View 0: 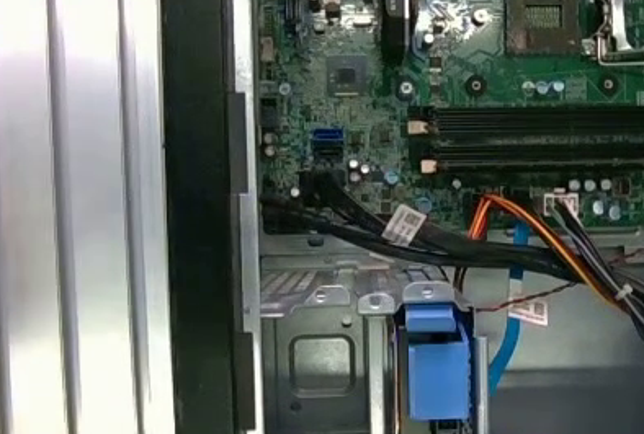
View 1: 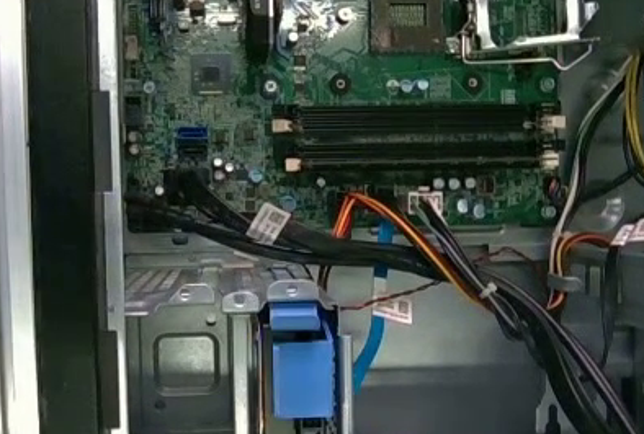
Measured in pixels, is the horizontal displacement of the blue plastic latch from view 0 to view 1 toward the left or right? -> Left.
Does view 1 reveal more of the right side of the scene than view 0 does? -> Yes.
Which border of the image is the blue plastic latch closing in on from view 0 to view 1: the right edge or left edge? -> Left edge.
